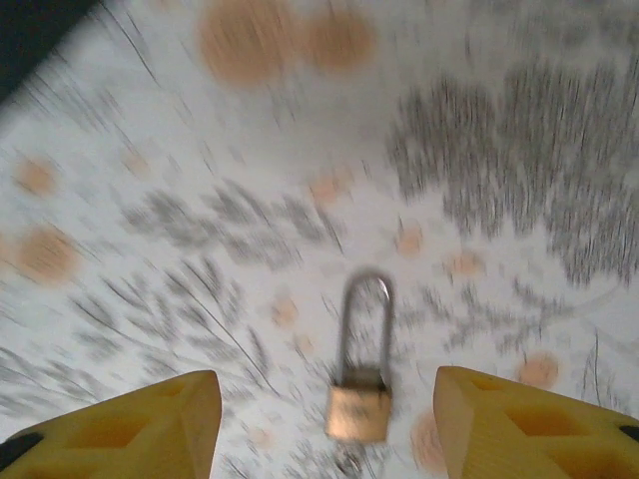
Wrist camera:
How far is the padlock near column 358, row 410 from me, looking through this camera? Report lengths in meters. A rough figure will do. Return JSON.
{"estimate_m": 0.18}
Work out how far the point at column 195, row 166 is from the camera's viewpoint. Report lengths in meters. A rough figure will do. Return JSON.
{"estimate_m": 0.18}
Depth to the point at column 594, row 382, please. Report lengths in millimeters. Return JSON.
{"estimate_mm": 193}
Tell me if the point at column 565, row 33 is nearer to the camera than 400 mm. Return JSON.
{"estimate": true}
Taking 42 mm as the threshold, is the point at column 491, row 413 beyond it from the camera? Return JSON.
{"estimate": true}
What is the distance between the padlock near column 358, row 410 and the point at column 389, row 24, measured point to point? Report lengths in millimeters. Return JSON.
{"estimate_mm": 179}
